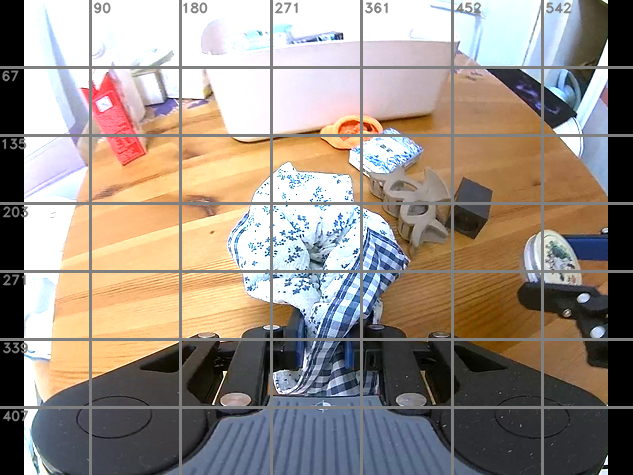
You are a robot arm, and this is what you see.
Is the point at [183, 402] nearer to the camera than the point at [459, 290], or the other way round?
point at [183, 402]
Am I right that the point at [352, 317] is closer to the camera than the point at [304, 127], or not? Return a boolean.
True
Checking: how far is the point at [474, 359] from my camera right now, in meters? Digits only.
0.078
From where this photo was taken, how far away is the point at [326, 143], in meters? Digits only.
0.317
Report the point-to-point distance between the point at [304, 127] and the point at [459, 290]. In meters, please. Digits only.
0.225
